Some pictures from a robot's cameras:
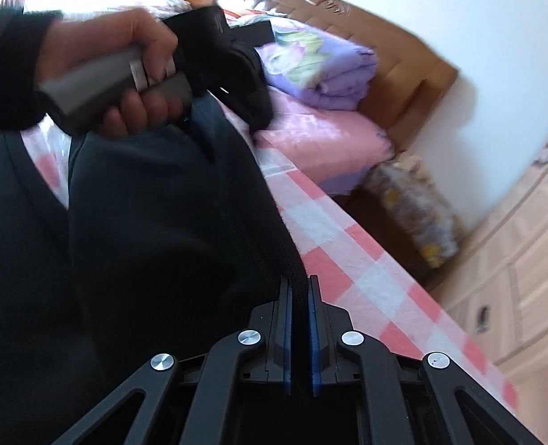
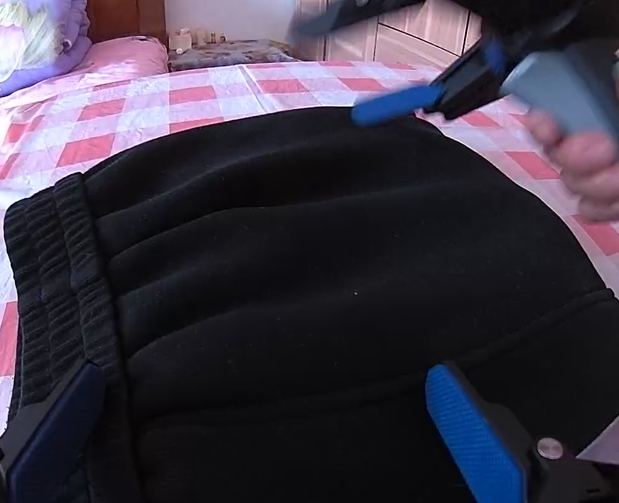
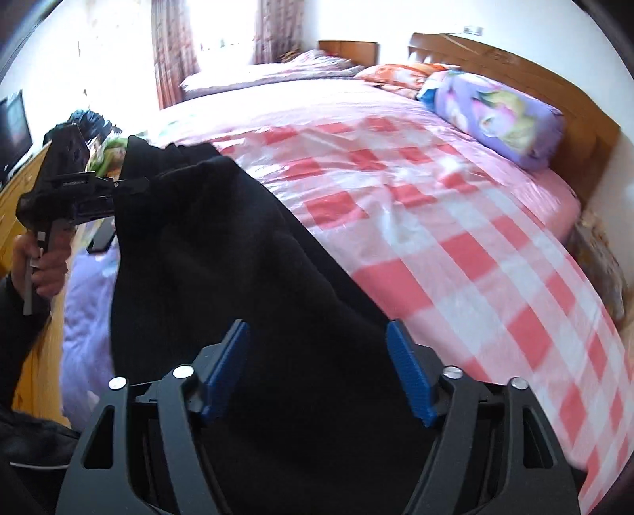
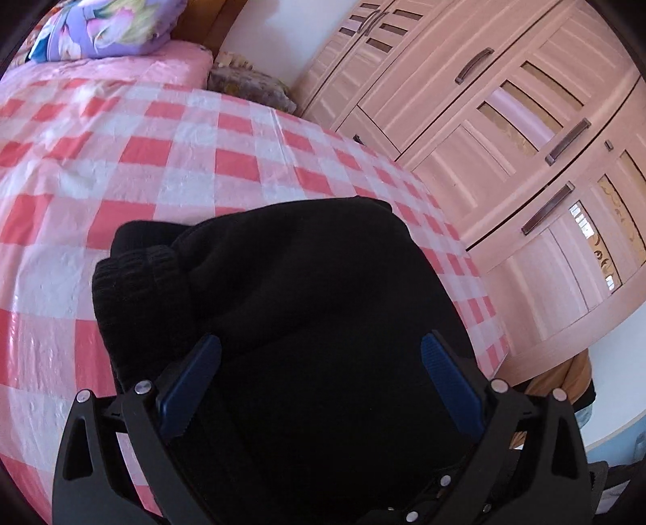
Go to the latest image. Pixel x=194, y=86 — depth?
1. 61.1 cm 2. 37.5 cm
1
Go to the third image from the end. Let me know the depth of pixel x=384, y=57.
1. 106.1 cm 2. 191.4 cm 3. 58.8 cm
1
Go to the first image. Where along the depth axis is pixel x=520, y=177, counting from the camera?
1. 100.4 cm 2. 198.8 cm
1
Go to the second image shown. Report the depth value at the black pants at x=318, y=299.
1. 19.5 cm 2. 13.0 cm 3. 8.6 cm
2
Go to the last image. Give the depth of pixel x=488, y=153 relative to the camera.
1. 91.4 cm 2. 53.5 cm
2
